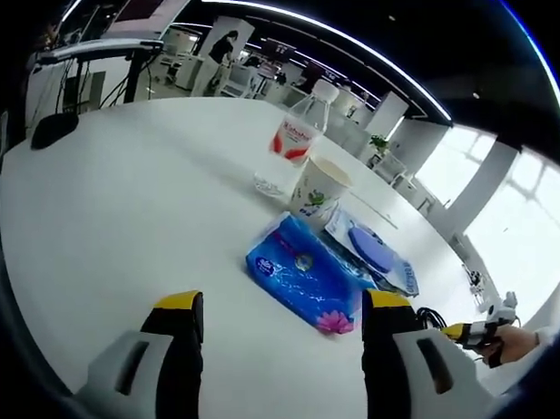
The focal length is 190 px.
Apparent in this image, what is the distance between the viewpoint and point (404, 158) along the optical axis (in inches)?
168.48

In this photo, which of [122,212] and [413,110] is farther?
[413,110]

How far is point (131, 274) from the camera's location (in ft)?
0.36

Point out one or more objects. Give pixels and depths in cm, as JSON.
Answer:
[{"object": "blue tissue pack", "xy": [304, 275], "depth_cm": 18.3}, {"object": "paper cup", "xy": [319, 187], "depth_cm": 23.3}, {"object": "blue flat packet", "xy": [372, 250], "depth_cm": 28.7}]

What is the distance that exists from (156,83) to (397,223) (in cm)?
458.5

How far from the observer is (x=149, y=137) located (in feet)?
0.78

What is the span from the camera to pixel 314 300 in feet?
0.55

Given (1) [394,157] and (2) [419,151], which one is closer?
(1) [394,157]

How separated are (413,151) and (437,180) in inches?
63.01

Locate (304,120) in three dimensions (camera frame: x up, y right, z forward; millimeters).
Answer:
(108, 29, 211)

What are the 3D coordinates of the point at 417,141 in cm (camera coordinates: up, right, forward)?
(185.3, 374.8, 400.9)

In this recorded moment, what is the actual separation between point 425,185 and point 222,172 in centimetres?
420.7

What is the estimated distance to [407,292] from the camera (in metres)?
0.24

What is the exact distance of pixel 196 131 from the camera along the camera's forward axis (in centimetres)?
32.5

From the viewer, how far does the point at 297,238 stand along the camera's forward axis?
18.9 centimetres

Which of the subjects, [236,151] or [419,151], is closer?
[236,151]

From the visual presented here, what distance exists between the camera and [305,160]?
0.810 ft

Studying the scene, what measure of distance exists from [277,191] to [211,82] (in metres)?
3.60
